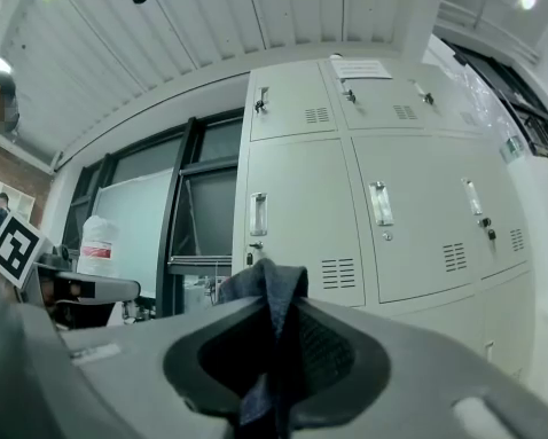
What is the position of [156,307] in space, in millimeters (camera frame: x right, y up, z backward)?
(-917, -694, -1142)

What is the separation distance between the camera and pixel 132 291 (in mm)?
180

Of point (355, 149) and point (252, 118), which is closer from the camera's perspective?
point (355, 149)

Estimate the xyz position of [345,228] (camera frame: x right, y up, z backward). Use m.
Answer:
(0.159, -0.021, -0.367)

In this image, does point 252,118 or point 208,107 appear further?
point 208,107

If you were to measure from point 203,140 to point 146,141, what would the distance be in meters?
0.919

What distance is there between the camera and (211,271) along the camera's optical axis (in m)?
1.148

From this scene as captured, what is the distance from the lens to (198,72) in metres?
1.381

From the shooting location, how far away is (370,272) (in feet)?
1.086

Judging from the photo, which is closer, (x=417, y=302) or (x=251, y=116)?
(x=417, y=302)

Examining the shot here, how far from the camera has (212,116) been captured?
1.663m

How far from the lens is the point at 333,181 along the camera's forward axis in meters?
0.402

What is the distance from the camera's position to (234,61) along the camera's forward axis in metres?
1.302

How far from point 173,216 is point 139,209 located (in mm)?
657

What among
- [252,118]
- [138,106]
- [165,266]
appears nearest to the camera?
[252,118]

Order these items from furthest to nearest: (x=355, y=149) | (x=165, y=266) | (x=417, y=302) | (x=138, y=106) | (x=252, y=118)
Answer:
(x=138, y=106), (x=165, y=266), (x=252, y=118), (x=355, y=149), (x=417, y=302)

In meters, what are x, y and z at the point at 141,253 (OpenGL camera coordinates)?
(-1.281, -0.343, -1.451)

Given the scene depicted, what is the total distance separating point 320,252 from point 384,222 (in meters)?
0.163

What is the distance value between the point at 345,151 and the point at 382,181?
12.3cm

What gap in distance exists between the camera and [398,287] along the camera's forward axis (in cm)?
30.8

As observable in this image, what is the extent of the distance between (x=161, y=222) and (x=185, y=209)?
300 millimetres

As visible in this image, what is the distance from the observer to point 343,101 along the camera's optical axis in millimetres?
465

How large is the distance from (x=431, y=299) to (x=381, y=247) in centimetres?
17.3
